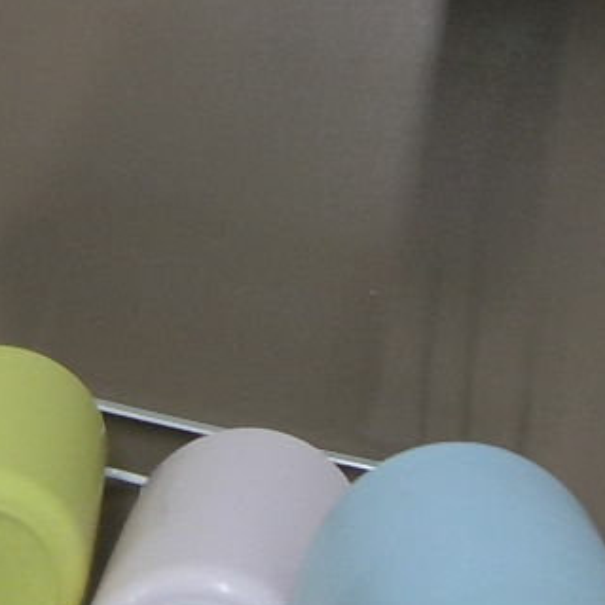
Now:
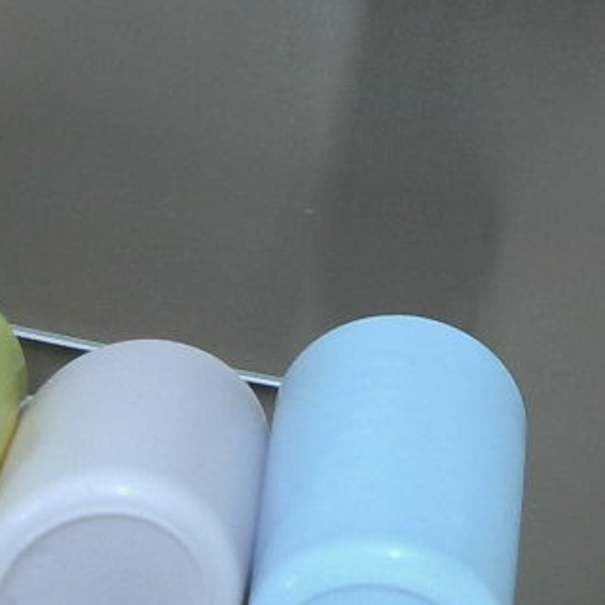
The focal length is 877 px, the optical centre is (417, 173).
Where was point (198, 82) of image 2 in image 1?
[270, 166]
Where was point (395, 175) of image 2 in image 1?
[455, 258]
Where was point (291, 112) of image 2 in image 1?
[357, 196]
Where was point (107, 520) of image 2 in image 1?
[207, 604]
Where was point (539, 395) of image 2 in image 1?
[594, 476]
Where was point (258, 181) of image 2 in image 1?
[325, 261]
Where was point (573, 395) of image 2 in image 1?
out of view
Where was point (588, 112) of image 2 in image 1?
out of view
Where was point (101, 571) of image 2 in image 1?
out of view
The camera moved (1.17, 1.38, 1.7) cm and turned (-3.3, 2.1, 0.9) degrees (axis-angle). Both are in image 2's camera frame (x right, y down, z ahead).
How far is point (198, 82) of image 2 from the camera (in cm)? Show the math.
In image 1: (270, 166)
Lens distortion: small
With the camera's turn undone = (270, 166) rotated by (3.3, -2.1, -0.9) degrees = (236, 118)
Shift in x = 236 - 198 = 38 px
Pixels from centre = 236 - 417 = -181 px
Depth = (focal length · move right - pixels from centre · move ahead) / shift = (877 · 1.17 - (-181) · 1.7) / 38 = (1026.09 - (-307.7)) / 38 = 1333.79 / 38 = 35.1 cm
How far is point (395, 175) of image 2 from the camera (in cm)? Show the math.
In image 1: (455, 258)
Lens distortion: small
With the camera's turn undone = (455, 258) rotated by (3.3, -2.1, -0.9) degrees = (424, 207)
Shift in y = 207 - 175 = 32 px
Pixels from centre = 207 - 173 = 34 px
Depth = (focal length · move down - pixels from centre · move ahead) / shift = (877 · 1.38 - 34 · 1.7) / 32 = (1210.26 - 57.8) / 32 = 1152.46 / 32 = 36.0 cm
